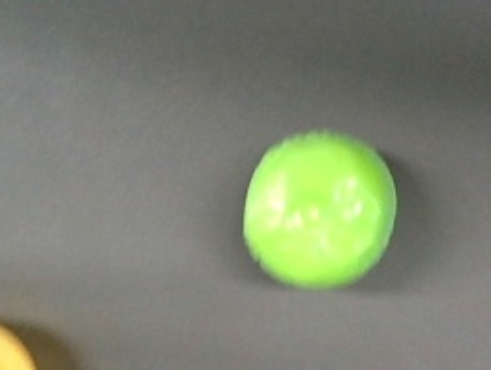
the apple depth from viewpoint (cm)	30.8
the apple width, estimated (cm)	6.7
